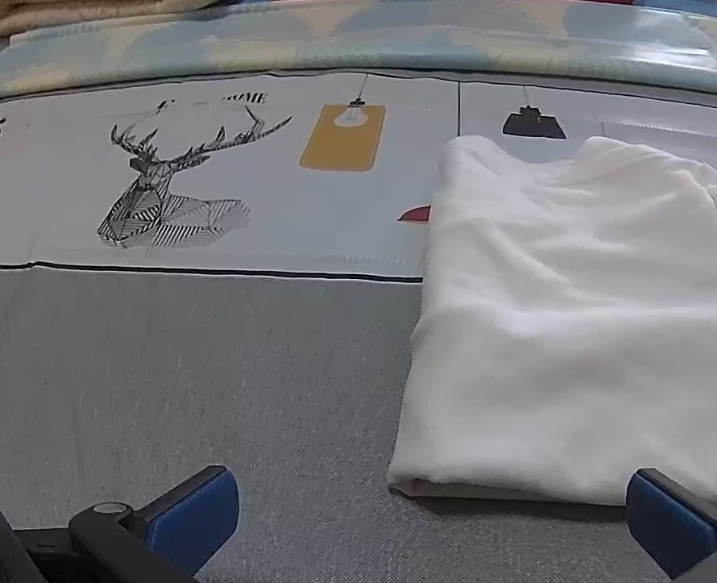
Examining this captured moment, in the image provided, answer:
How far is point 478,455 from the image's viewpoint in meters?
0.241

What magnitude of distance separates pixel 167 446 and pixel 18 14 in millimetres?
968

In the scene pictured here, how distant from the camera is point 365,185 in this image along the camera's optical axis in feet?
1.473

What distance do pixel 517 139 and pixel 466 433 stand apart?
32.5cm

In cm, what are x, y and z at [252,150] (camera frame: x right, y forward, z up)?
(-9.2, 50.0, 12.0)

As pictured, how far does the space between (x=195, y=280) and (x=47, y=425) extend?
13.3cm

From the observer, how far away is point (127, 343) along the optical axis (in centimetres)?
34.5

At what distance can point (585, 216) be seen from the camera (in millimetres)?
347

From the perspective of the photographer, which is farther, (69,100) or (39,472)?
(69,100)

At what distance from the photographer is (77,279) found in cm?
39.2

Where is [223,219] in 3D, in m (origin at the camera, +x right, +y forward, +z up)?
(-0.098, 0.427, 0.052)

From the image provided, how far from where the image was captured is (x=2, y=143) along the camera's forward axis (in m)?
0.576

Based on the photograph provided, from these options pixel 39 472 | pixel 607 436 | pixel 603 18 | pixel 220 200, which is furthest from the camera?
pixel 603 18

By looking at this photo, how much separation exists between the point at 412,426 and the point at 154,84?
54.4 cm

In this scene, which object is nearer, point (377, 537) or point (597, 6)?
point (377, 537)

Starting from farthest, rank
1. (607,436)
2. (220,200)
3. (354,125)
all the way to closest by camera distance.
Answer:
(354,125) > (220,200) > (607,436)

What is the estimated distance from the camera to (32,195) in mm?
483

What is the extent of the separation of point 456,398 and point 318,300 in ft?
0.418

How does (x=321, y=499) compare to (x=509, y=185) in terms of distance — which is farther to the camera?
(x=509, y=185)

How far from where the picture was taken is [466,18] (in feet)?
2.343

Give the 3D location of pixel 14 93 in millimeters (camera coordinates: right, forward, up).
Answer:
(-466, 678, 266)

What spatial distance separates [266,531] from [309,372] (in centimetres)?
9.4

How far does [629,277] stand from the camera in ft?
1.001
